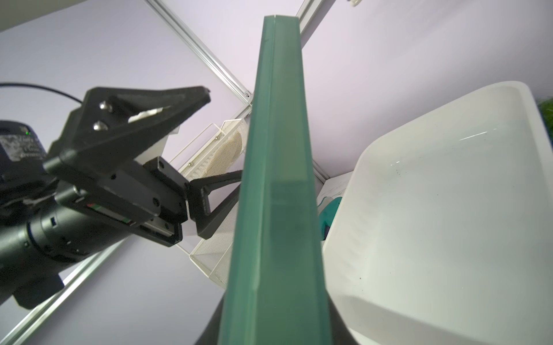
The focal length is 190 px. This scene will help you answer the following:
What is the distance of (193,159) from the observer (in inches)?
22.94

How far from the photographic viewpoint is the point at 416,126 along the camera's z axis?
364 millimetres

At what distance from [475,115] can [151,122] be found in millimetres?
434

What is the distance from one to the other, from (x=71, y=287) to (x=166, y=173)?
1.507 feet

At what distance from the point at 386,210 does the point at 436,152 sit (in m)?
0.14

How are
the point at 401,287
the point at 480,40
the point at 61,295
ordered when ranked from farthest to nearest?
the point at 61,295
the point at 480,40
the point at 401,287

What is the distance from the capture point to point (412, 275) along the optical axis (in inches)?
10.36

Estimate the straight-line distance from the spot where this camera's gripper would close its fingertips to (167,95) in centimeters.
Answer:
12.3

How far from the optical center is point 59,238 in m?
0.14

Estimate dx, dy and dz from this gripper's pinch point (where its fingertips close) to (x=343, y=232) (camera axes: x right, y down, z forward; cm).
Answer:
(12.6, 5.7, 25.6)

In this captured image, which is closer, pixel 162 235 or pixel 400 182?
pixel 162 235

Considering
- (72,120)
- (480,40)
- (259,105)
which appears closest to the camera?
(259,105)

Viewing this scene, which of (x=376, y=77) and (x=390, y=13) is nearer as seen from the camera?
(x=390, y=13)

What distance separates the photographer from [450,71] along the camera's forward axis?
0.36 meters

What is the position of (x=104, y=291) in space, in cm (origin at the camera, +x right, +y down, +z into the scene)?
(-39.0, 26.6, 44.9)

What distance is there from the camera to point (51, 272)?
15.1cm

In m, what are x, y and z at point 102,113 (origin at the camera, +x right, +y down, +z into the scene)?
(-0.105, -0.032, 0.119)

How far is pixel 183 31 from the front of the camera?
67.3cm

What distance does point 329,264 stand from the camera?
1.044 ft

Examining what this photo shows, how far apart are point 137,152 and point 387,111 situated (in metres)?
0.52

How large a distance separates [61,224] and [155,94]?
0.355 ft

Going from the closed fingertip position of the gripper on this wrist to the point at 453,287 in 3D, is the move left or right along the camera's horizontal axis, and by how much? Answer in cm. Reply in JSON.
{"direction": "right", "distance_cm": 20.6}

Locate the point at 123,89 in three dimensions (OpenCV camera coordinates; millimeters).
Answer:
(-100, -50, 130)

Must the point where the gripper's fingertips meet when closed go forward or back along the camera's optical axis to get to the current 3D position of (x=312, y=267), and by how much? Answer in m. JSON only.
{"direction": "back", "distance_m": 0.040}

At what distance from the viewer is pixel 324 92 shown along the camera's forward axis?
0.54 meters

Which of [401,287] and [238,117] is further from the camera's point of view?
[238,117]

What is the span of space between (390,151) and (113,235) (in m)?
0.47
